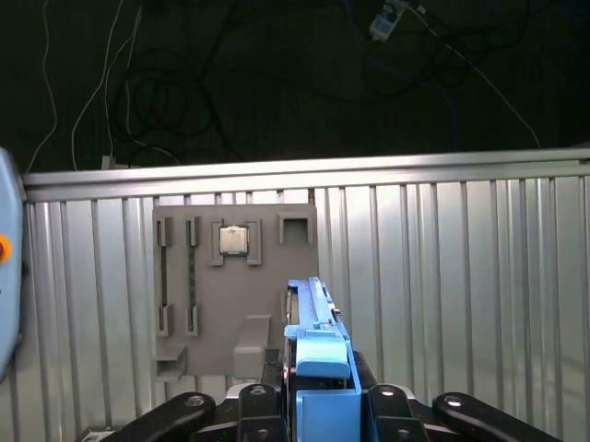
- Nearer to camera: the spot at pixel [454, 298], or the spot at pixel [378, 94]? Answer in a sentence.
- Weighing the spot at pixel [454, 298] against the spot at pixel [378, 94] for camera distance, the nearer is the spot at pixel [454, 298].
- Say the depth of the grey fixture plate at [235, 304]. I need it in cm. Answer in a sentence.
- Looking through the camera, the grey fixture plate at [235, 304] is about 46.3 cm away.
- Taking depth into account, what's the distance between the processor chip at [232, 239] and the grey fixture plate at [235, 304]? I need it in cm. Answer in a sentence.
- As the crow flies, the processor chip at [232, 239] to the grey fixture plate at [235, 304] is 8.4 cm.
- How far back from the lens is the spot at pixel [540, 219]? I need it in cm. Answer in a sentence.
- The camera depth at the spot at pixel [540, 219] is 48.0 cm.
